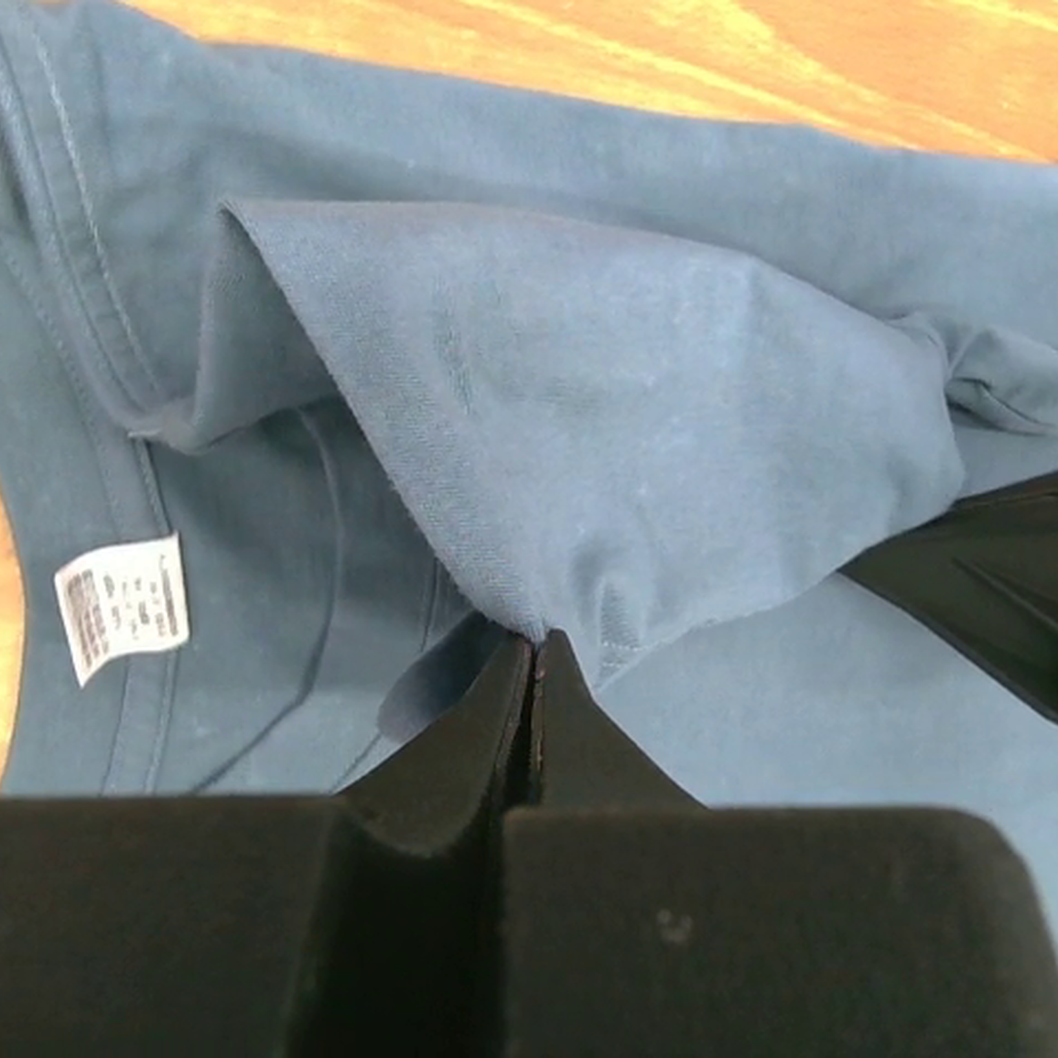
The white neck label: how wide in mm? Just the number.
26
Straight-line distance, the white neck label at (122, 616) to the pinched cloth at (567, 439) in mm? Just the number.
109
